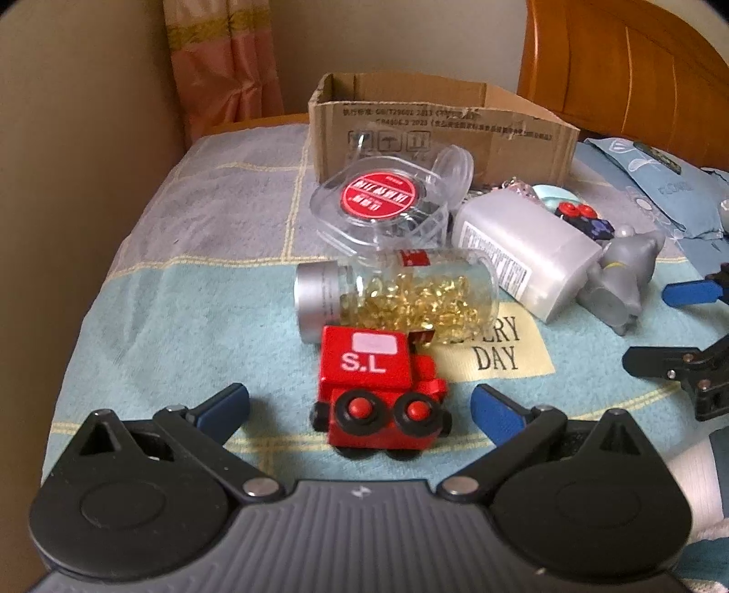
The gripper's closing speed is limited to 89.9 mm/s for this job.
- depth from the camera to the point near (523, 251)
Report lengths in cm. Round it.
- 17cm
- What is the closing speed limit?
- 89.9 mm/s
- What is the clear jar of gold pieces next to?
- The red toy train
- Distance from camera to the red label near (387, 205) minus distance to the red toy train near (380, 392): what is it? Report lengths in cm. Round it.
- 6cm
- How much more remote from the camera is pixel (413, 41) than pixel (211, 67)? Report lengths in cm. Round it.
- 23cm
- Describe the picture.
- A gripper faces a red toy train on a blue and grey cloth, with plastic containers and an open cardboard box behind it.
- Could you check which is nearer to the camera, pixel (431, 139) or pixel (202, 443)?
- pixel (202, 443)
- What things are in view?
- A red toy train, clear plastic containers, a white container with a barcode, a grey object, a cardboard box, a blue pouch and gripper fingers.
